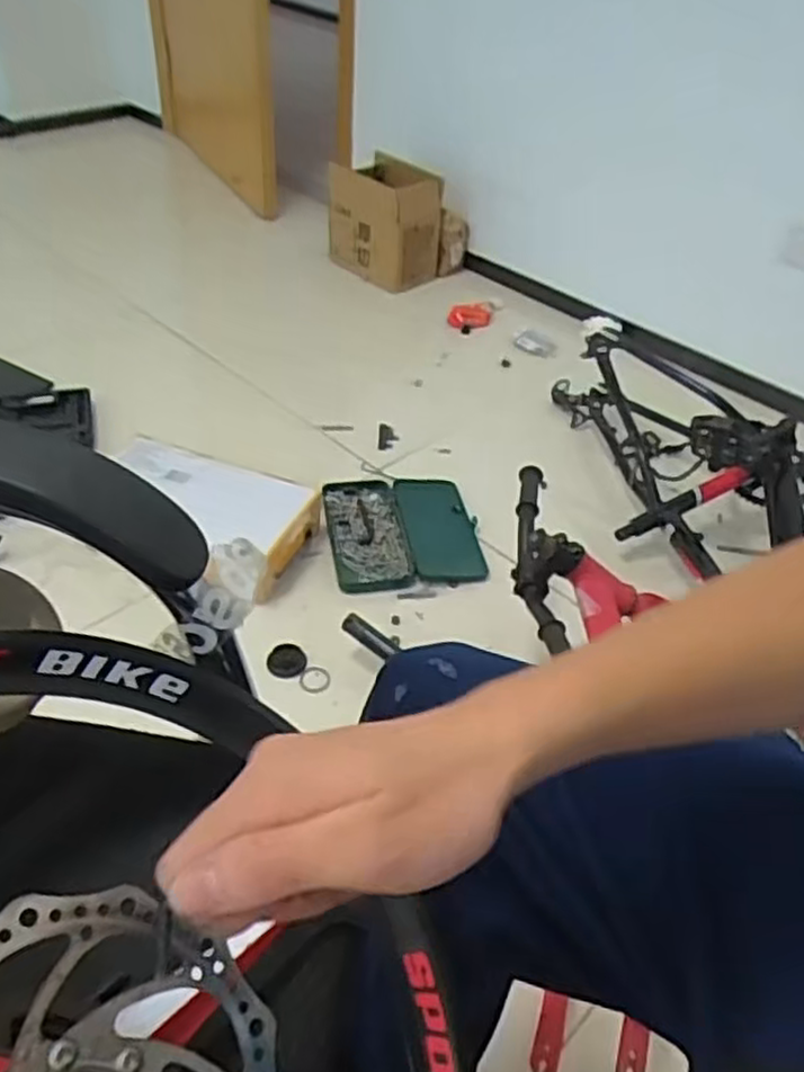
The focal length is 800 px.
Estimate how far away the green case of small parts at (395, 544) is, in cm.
134.8
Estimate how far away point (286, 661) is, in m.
1.13
